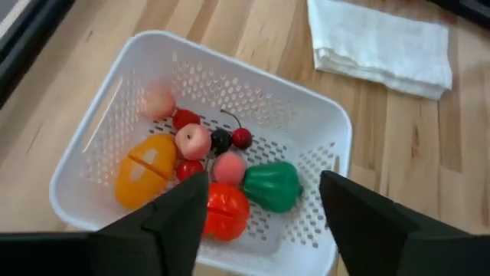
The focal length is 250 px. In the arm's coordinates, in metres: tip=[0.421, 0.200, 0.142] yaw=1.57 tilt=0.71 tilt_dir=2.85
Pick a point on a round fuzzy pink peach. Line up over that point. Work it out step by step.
Round fuzzy pink peach: at (230, 165)
Where the gripper would land: (230, 202)
Gap right in the picture ≈ 0.004 m
Gap up in the picture ≈ 0.036 m
Picture right, in the arm's axes = (cos(yaw), sin(yaw)) = (cos(1.57), sin(1.57)) = (0.001, 1.000)
Picture up, in the arm's axes = (-sin(yaw), cos(yaw)) = (-1.000, 0.001)
Move = gap right × picture right + gap up × picture up = 0.004 × (0.001, 1.000) + 0.036 × (-1.000, 0.001) = (-0.036, 0.004) m
Target = tip + move = (0.421, 0.200) + (-0.036, 0.004) = (0.385, 0.204) m
Distance to move = √((-0.036)² + 0.004²) = 0.036 m
Lined up already (within 0.02 m)? 0.036 ≥ 0.02, so no
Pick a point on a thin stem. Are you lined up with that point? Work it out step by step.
Thin stem: at (222, 110)
Where the gripper would land: (230, 202)
Gap right in the picture ≈ -0.004 m
Gap up in the picture ≈ 0.098 m
Picture right, in the arm's axes = (cos(yaw), sin(yaw)) = (cos(1.57), sin(1.57)) = (0.001, 1.000)
Picture up, in the arm's axes = (-sin(yaw), cos(yaw)) = (-1.000, 0.001)
Move = gap right × picture right + gap up × picture up = -0.004 × (0.001, 1.000) + 0.098 × (-1.000, 0.001) = (-0.098, -0.004) m
Target = tip + move = (0.421, 0.200) + (-0.098, -0.004) = (0.323, 0.196) m
Distance to move = √((-0.098)² + (-0.004)²) = 0.098 m
Lined up (within 0.02 m)? 0.098 ≥ 0.02, so no
